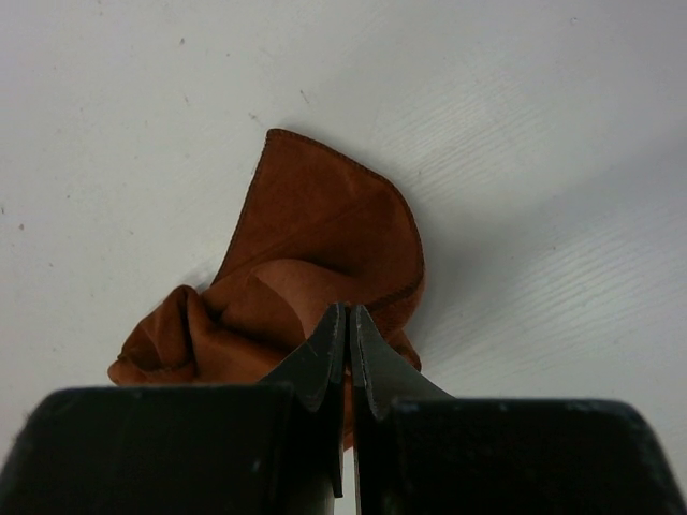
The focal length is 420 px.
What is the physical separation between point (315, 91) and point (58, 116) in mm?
239

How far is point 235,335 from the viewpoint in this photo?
1.124 feet

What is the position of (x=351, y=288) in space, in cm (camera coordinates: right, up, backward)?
(0.0, -1.7, -29.4)

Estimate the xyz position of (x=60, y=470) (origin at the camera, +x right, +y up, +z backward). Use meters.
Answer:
(-0.021, -0.015, -0.030)

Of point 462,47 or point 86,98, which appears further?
point 86,98

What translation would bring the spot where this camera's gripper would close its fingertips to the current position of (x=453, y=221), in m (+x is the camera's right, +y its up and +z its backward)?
(0.069, 0.046, -0.132)

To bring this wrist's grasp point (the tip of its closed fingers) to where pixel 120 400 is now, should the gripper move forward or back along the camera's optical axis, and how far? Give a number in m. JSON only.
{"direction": "back", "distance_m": 0.116}

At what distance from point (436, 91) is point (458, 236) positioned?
0.094 m

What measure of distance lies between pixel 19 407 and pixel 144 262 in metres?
0.255

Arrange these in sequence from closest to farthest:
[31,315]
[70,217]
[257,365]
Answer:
[257,365] < [70,217] < [31,315]

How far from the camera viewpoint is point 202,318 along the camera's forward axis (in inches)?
13.55

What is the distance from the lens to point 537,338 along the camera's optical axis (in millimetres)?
280

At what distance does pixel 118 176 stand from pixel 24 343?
0.737 ft

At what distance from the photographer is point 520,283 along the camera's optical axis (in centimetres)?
27.6

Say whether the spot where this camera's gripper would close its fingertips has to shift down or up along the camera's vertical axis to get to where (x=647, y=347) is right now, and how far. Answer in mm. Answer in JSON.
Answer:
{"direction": "down", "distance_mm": 34}

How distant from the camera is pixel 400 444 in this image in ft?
0.114

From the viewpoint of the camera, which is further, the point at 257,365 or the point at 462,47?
the point at 257,365

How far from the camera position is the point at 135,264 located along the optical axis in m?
0.368

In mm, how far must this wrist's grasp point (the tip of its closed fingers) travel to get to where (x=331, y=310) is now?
14

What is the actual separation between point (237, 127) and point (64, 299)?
0.822ft

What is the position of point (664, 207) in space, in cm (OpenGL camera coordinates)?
(18.3, 3.3, -24.4)

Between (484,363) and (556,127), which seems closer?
(556,127)

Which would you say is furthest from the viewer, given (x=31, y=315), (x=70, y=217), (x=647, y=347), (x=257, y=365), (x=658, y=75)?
(x=31, y=315)

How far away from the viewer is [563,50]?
0.244m

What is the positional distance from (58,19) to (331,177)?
270 millimetres

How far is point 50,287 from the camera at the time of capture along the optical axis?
0.404 metres

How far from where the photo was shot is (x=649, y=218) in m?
0.247
